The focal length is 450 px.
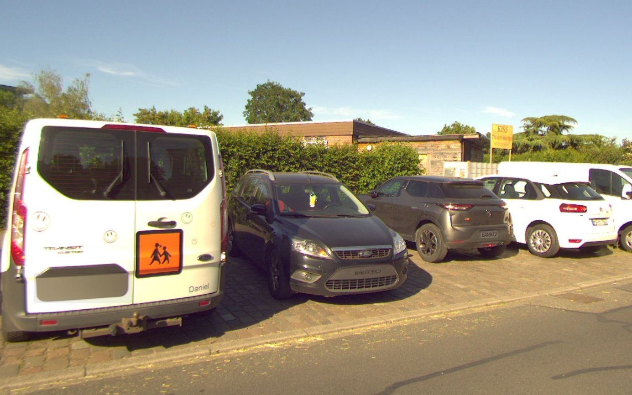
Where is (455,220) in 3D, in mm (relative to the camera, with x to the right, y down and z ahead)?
(2460, 397, 7925)

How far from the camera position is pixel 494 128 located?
56.9ft

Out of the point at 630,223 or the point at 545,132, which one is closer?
the point at 630,223

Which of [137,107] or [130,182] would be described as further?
[137,107]

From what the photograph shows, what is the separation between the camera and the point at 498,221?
8228 millimetres

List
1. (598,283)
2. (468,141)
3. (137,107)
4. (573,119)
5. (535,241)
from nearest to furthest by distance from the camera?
(598,283) < (535,241) < (468,141) < (573,119) < (137,107)

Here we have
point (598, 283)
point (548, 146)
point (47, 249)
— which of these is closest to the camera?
point (47, 249)

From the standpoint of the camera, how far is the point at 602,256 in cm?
930

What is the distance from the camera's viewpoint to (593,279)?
7.49 m

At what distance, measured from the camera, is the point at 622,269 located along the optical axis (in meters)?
8.07

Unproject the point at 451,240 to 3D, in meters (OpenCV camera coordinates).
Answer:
(2.33, 0.71, 7.73)

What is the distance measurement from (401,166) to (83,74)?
58.1m

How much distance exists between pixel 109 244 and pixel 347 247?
2541mm

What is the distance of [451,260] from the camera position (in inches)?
333

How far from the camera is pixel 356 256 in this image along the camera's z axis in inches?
209

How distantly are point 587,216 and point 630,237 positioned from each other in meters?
2.22

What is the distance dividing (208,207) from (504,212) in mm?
6381

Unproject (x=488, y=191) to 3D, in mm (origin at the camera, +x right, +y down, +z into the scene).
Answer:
(3344, -120, 8669)

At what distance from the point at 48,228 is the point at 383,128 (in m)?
19.7

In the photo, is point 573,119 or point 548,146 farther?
point 573,119

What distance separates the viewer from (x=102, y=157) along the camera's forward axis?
3.75 metres

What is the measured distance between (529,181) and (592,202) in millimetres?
1211

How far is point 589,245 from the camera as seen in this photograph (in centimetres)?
979
